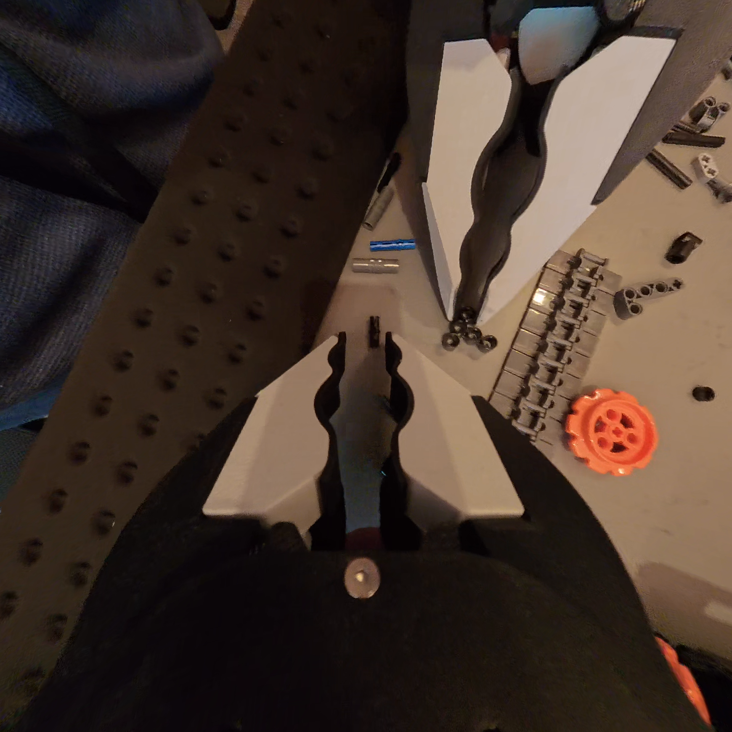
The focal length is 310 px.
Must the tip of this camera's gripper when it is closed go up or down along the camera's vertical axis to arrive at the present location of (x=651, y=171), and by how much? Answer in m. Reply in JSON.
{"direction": "up", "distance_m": 0.094}

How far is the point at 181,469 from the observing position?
0.07 m

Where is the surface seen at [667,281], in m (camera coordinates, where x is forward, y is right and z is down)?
(0.156, 0.154, -0.043)

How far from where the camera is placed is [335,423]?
15.6 cm

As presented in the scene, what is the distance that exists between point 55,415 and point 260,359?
94 mm

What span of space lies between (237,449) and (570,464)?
0.16 meters

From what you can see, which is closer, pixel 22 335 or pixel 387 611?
pixel 387 611

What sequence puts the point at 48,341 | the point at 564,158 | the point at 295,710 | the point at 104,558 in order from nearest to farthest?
the point at 295,710, the point at 564,158, the point at 104,558, the point at 48,341

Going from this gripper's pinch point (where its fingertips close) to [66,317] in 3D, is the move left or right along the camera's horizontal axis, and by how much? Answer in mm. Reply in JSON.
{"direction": "left", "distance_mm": 148}

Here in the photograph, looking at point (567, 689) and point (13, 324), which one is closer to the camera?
point (567, 689)

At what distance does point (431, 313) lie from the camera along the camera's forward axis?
0.16 meters

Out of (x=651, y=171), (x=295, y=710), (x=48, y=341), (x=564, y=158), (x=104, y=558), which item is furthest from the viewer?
(x=651, y=171)

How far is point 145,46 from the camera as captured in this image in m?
0.15

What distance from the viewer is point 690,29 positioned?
0.267 ft

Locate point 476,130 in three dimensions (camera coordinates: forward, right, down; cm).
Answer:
(11.0, 4.0, -8.5)

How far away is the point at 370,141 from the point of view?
15.8 cm

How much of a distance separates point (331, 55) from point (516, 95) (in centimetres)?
11.2

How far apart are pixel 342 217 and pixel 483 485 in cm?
13.8

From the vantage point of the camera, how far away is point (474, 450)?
0.08 meters

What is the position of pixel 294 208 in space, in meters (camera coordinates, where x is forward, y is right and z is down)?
(0.149, -0.035, -0.076)

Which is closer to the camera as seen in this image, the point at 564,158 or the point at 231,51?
the point at 564,158

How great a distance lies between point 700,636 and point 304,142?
0.986ft

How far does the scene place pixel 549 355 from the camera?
0.514ft

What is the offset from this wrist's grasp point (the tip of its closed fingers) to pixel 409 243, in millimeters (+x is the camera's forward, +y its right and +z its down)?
(10, 22, -50)

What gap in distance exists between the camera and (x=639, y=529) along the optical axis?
5.85 inches

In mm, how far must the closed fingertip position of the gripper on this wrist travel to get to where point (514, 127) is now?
150

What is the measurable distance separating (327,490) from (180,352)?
0.353 feet
